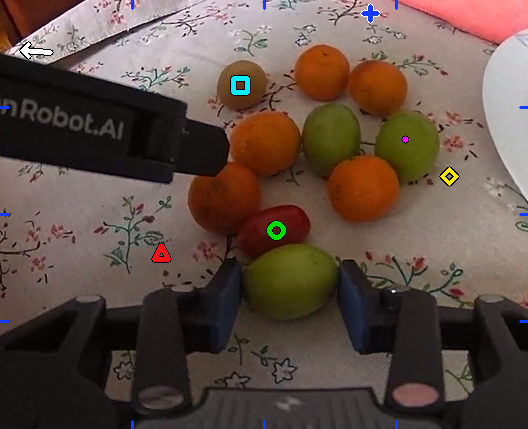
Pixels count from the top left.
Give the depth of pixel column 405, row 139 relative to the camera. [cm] 18.1
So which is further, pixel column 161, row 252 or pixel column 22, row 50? pixel column 22, row 50
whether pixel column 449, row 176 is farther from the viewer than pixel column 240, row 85 no
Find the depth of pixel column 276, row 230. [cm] 17.3
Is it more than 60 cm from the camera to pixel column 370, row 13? no
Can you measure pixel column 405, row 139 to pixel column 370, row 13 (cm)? 15.2
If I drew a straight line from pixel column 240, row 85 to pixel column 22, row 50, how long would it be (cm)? 20.6
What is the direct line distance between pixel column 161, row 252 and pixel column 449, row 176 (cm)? 13.9
